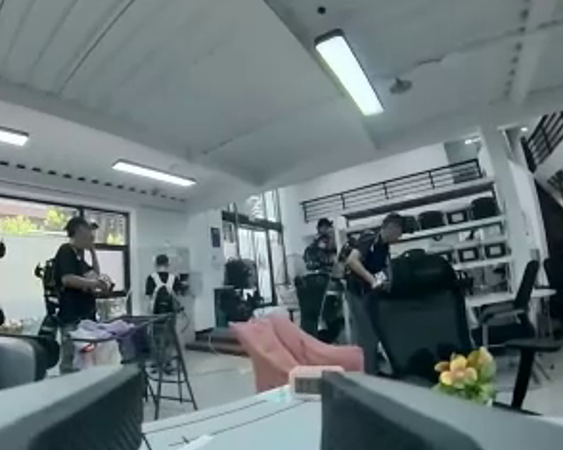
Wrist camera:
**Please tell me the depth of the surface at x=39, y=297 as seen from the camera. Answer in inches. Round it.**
125 inches.

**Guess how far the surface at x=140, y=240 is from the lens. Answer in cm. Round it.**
459 centimeters.

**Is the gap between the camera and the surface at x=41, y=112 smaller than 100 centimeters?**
No.

